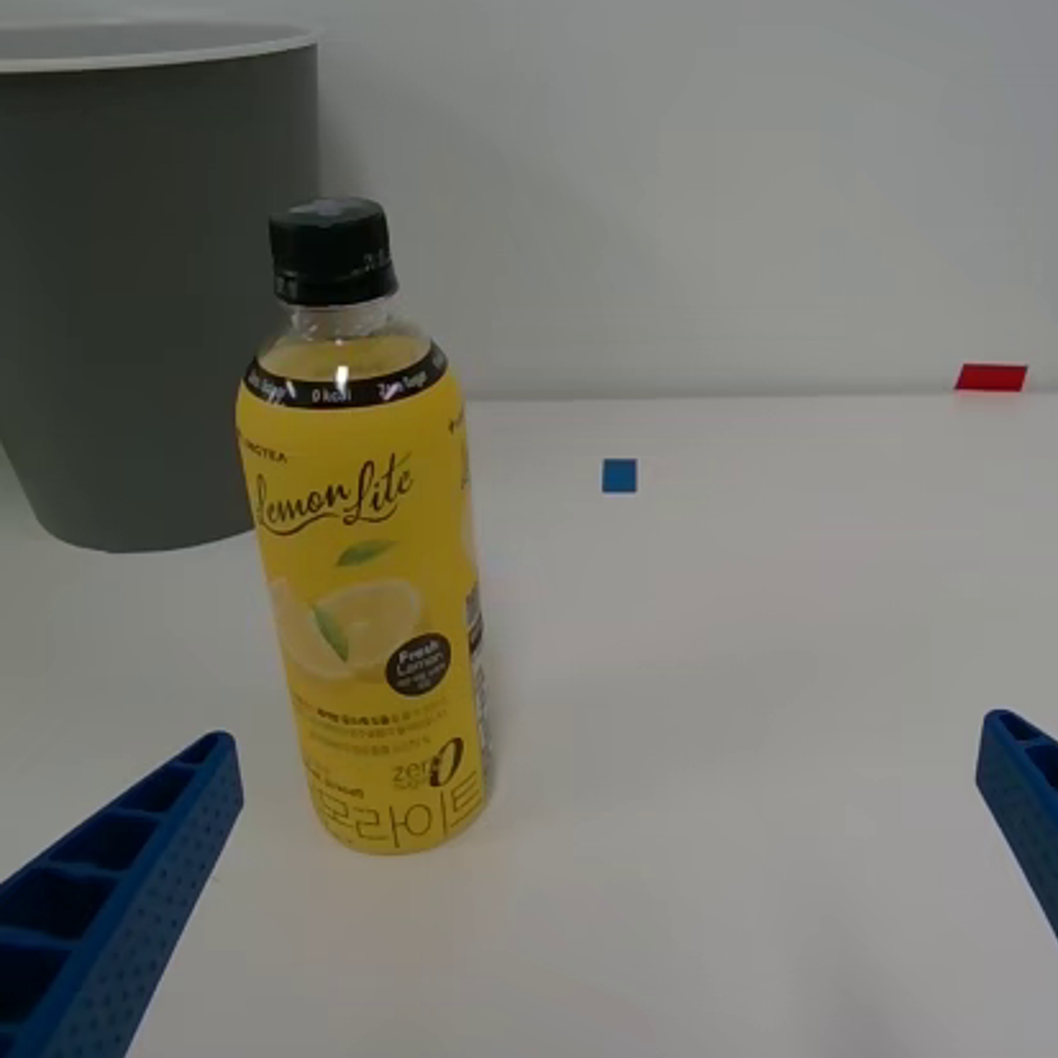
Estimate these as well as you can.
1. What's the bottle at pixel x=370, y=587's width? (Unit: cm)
6.0 centimetres
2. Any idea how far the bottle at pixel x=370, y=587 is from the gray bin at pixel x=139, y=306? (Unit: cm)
22.6 centimetres
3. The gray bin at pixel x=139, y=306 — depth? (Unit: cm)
42.8 centimetres
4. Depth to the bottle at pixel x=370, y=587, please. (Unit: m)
0.278 metres
